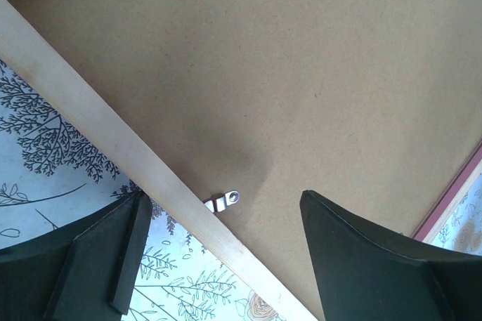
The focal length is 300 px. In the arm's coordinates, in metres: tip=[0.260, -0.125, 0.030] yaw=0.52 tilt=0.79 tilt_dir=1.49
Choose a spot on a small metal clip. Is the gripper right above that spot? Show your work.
Small metal clip: pixel (217, 204)
Where the gripper would land: (209, 184)
Offset right in the image ≈ 0.003 m
Offset up in the image ≈ -0.011 m
Image right, in the arm's axes = (cos(yaw), sin(yaw)) = (cos(0.52), sin(0.52)) = (0.868, 0.497)
Image up, in the arm's axes = (-sin(yaw), cos(yaw)) = (-0.497, 0.868)
Move = offset right · image right + offset up · image up = 0.003 · (0.868, 0.497) + (-0.011) · (-0.497, 0.868) = (0.008, -0.008) m
New position = tip + move = (0.260, -0.125) + (0.008, -0.008) = (0.268, -0.133) m
Length of the move = √(0.008² + (-0.008)²) = 0.011 m
Lined up (within 0.02 m)? 0.011 < 0.02, so yes
